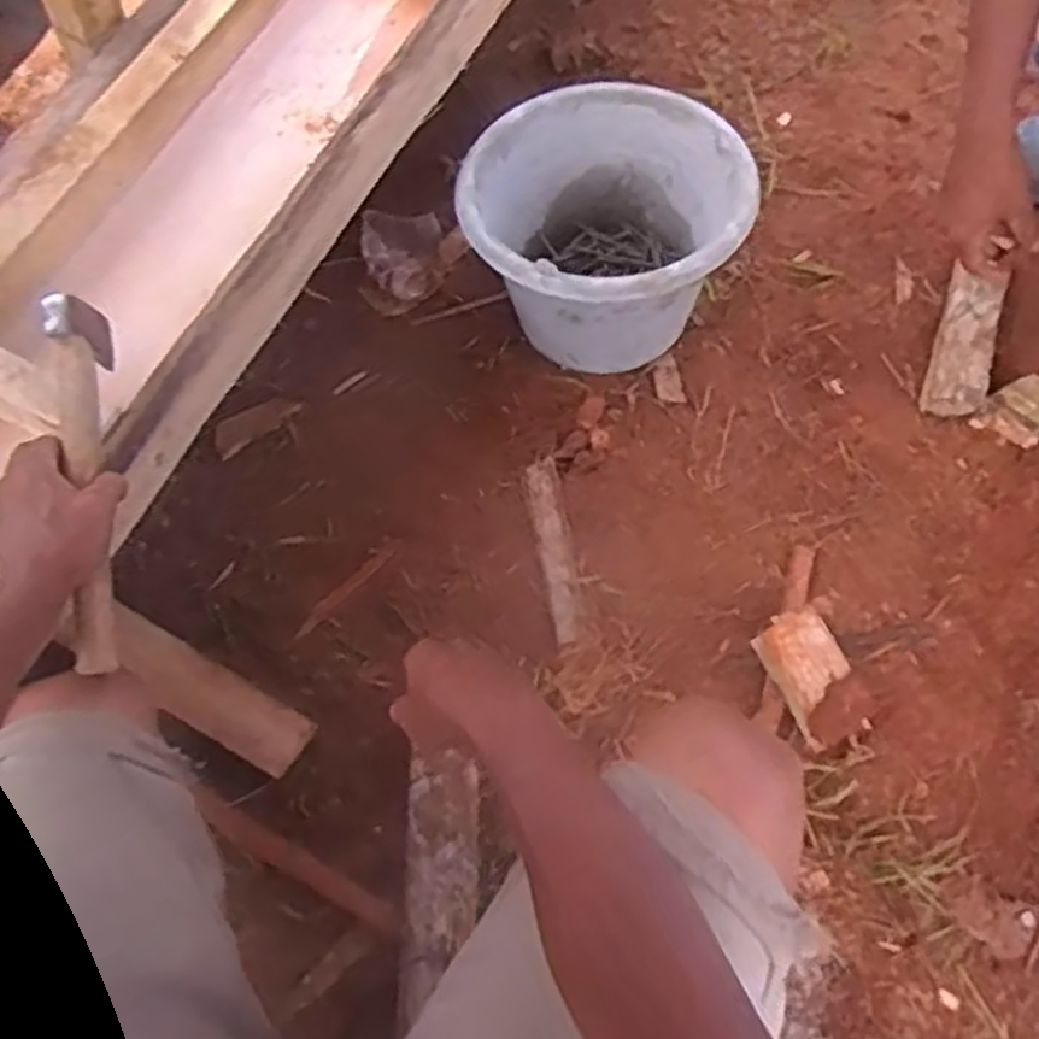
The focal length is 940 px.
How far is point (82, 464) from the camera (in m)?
0.673
